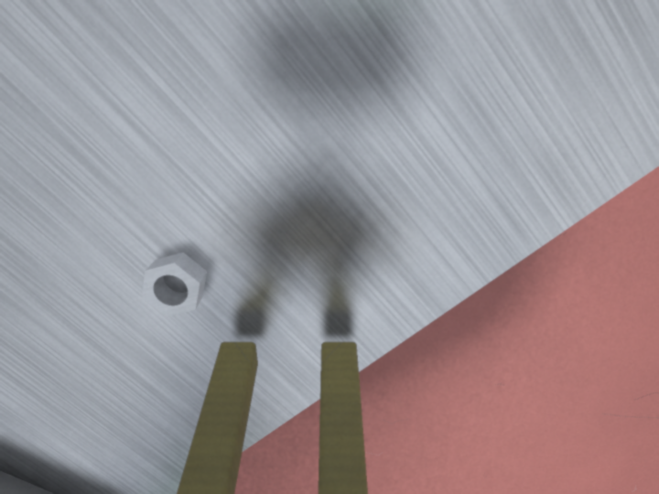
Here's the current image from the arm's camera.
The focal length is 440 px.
Getting the TCP in line with the nut takes 3 centimeters to the left and 1 centimeter up.
The TCP reaches the spot at <605, 59> after a tool-frame translation of 7 centimeters to the right, 7 centimeters up and 2 centimeters forward.
To point right at the spot at <16, 362>, I need to shift 8 centimeters to the left and 1 centimeter down.
